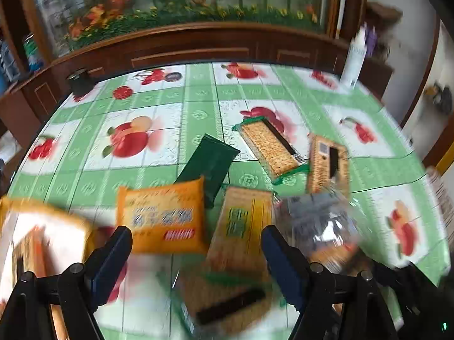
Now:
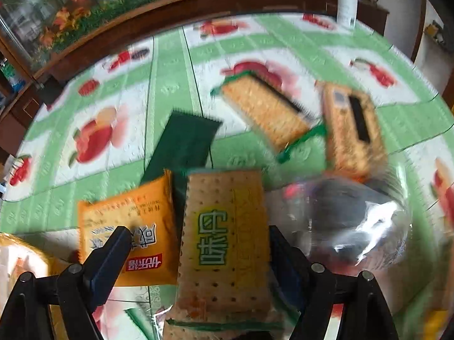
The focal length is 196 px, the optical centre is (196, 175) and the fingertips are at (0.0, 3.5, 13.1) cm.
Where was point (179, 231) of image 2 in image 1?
[206, 217]
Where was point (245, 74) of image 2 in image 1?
[260, 119]
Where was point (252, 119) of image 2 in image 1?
[261, 153]
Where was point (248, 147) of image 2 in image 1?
[255, 171]
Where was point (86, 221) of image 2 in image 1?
[127, 202]
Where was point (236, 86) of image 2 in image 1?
[253, 126]
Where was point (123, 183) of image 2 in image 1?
[157, 179]
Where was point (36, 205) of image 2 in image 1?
[60, 183]
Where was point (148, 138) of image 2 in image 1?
[181, 150]
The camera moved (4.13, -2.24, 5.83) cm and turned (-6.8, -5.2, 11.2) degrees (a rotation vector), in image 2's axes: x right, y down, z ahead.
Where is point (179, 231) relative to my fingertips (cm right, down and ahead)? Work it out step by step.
Same point in image 1: (206, 217)
Lens distortion: small
Corrected for the turn = (206, 217) rotated by (6.8, 5.2, -11.2) degrees = (229, 189)
Disparity in x = 229 - 179 = 50 px
Pixels from centre = 229 - 196 = 33 px
Depth = (focal length * move right - pixels from centre * move ahead) / disparity = (196 * 4.13 - 33 * 5.83) / 50 = (809.48 - 192.39) / 50 = 617.09 / 50 = 12.3 cm
Right of the camera ~ -1.1 cm
Down from the camera ~ 3.7 cm
From the fingertips = (right, down, depth) - fingertips = (-1.1, 3.7, 12.3) - (0.0, 3.5, 13.1) = (-1.1, 0.2, -0.8) cm
Between the fingers? yes
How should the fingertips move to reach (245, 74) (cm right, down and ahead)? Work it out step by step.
Same point in image 1: (260, 119)
Lens distortion: large, but it mostly cancels out here
Corrected for the turn = (260, 119) rotated by (6.8, 5.2, -11.2) degrees = (268, 76)
Disparity in x = 268 - 245 = 23 px
Pixels from centre = 268 - 196 = 72 px
Depth = (focal length * move right - pixels from centre * move ahead) / disparity = (196 * 4.13 - 72 * 5.83) / 23 = (809.48 - 419.76) / 23 = 389.72 / 23 = 16.9 cm
Right of the camera ~ 4.9 cm
Down from the camera ~ -9.9 cm
From the fingertips = (right, down, depth) - fingertips = (4.9, -9.9, 16.9) - (0.0, 3.5, 13.1) = (4.9, -13.4, 3.8) cm
Between the fingers? no
